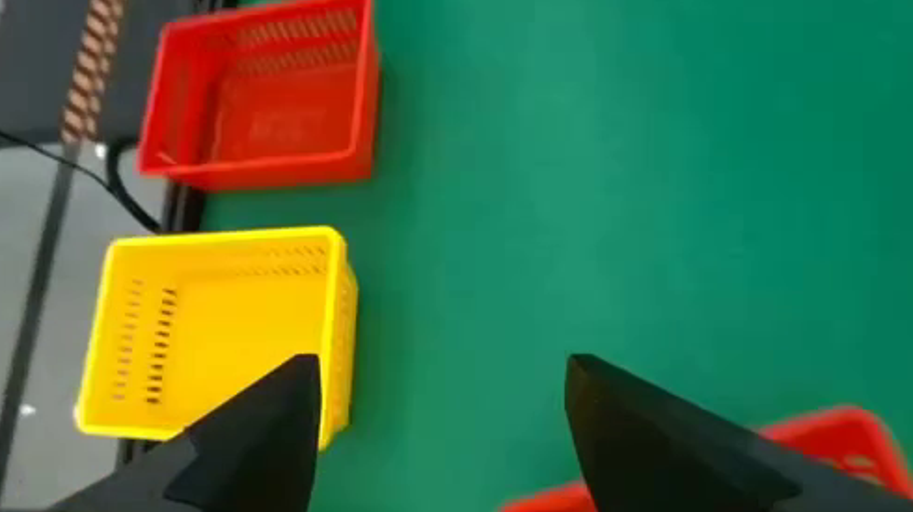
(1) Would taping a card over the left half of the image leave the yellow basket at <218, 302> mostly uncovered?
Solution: No.
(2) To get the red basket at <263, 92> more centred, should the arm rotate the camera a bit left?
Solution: Yes.
